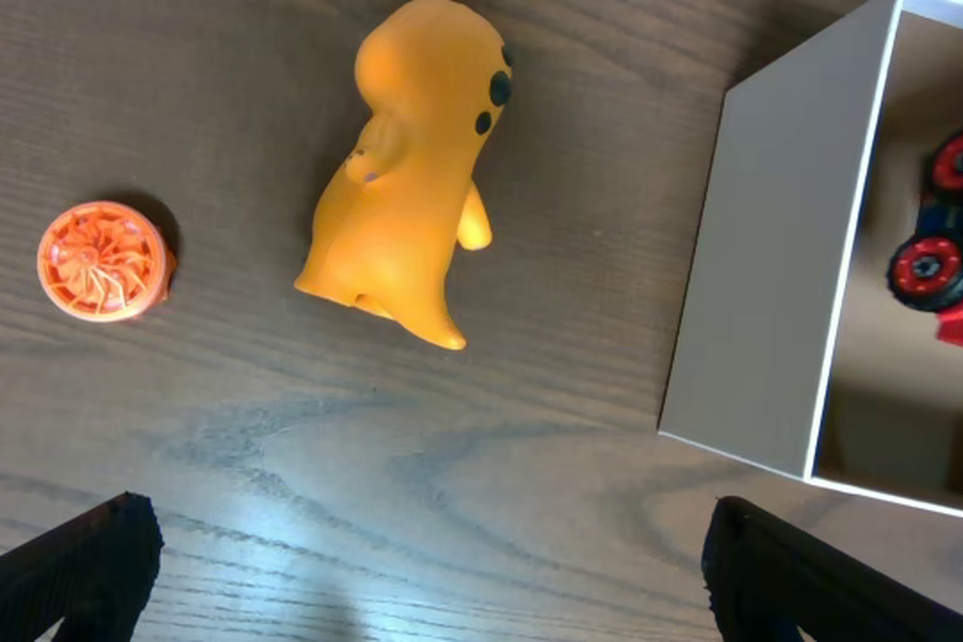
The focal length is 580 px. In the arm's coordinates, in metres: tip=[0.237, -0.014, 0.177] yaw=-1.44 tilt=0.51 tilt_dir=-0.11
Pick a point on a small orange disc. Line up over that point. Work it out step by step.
Small orange disc: pixel (107, 264)
Where the gripper would land: (370, 406)
Gap right in the image ≈ -0.114 m
Gap up in the image ≈ 0.062 m
Image right, in the arm's axes = (cos(yaw), sin(yaw)) = (cos(-1.44), sin(-1.44)) = (0.130, -0.991)
Image up, in the arm's axes = (-sin(yaw), cos(yaw)) = (0.991, 0.130)
Move = gap right × image right + gap up × image up = -0.114 × (0.130, -0.991) + 0.062 × (0.991, 0.130) = (0.047, 0.121) m
New position = tip + move = (0.237, -0.014) + (0.047, 0.121) = (0.284, 0.107) m
Distance to move = √(0.047² + 0.121²) = 0.130 m
Lined up before the move (within 0.02 m)? 0.130 ≥ 0.02, so no
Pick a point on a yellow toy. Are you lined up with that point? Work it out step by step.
Yellow toy: pixel (402, 204)
Where the gripper would land: (370, 406)
Gap right in the image ≈ 0.008 m
Gap up in the image ≈ 0.083 m
Image right, in the arm's axes = (cos(yaw), sin(yaw)) = (cos(-1.44), sin(-1.44)) = (0.130, -0.991)
Image up, in the arm's axes = (-sin(yaw), cos(yaw)) = (0.991, 0.130)
Move = gap right × image right + gap up × image up = 0.008 × (0.130, -0.991) + 0.083 × (0.991, 0.130) = (0.083, 0.003) m
New position = tip + move = (0.237, -0.014) + (0.083, 0.003) = (0.320, -0.011) m
Distance to move = √(0.083² + 0.003²) = 0.083 m
Lined up (within 0.02 m)? 0.083 ≥ 0.02, so no
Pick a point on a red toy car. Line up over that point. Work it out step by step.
Red toy car: pixel (937, 273)
Where the gripper would land: (370, 406)
Gap right in the image ≈ 0.228 m
Gap up in the image ≈ 0.061 m
Image right, in the arm's axes = (cos(yaw), sin(yaw)) = (cos(-1.44), sin(-1.44)) = (0.130, -0.991)
Image up, in the arm's axes = (-sin(yaw), cos(yaw)) = (0.991, 0.130)
Move = gap right × image right + gap up × image up = 0.228 × (0.130, -0.991) + 0.061 × (0.991, 0.130) = (0.090, -0.218) m
New position = tip + move = (0.237, -0.014) + (0.090, -0.218) = (0.327, -0.232) m
Distance to move = √(0.090² + (-0.218)²) = 0.236 m
Lined up before the move (within 0.02 m)? 0.236 ≥ 0.02, so no
